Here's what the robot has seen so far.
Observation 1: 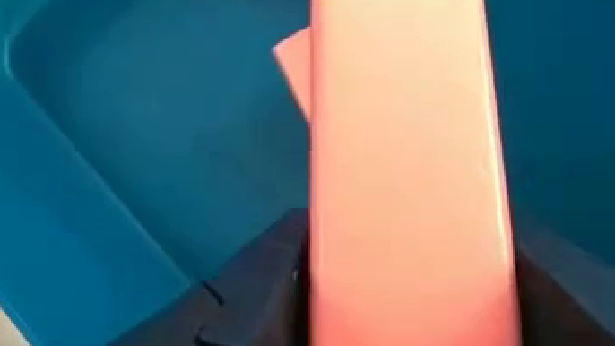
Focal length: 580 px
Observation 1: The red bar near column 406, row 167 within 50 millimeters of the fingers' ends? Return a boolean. true
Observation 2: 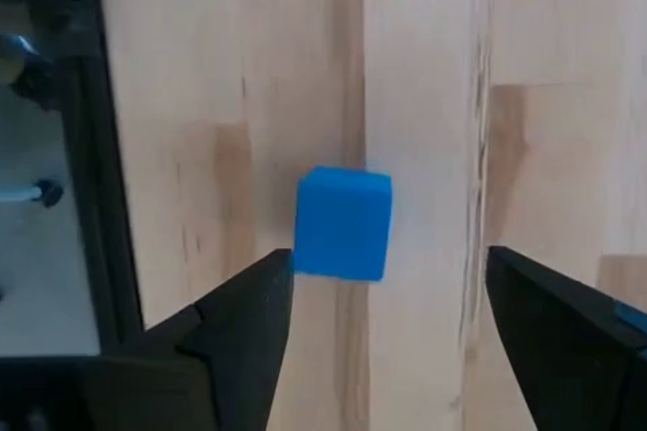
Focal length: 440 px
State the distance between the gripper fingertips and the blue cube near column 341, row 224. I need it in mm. 33 millimeters in a straight line.
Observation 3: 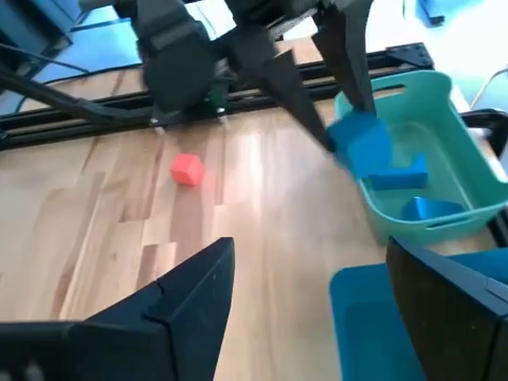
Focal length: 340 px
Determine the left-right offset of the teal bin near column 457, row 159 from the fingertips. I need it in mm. For the teal bin near column 457, row 159: 200 millimeters right.
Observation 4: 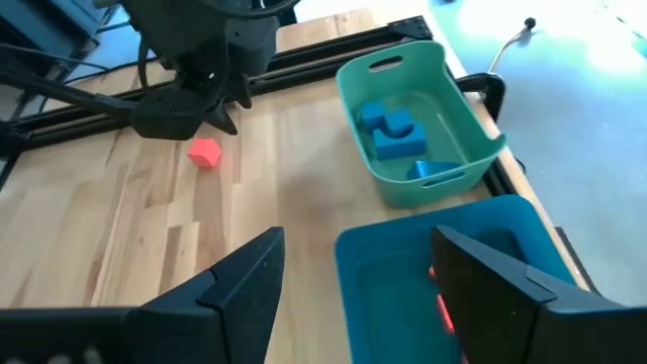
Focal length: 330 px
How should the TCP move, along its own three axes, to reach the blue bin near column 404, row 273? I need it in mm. Move 69 millimeters right, 158 millimeters down and 198 millimeters forward.
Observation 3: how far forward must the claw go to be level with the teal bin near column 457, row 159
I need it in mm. The teal bin near column 457, row 159 is 304 millimeters ahead.
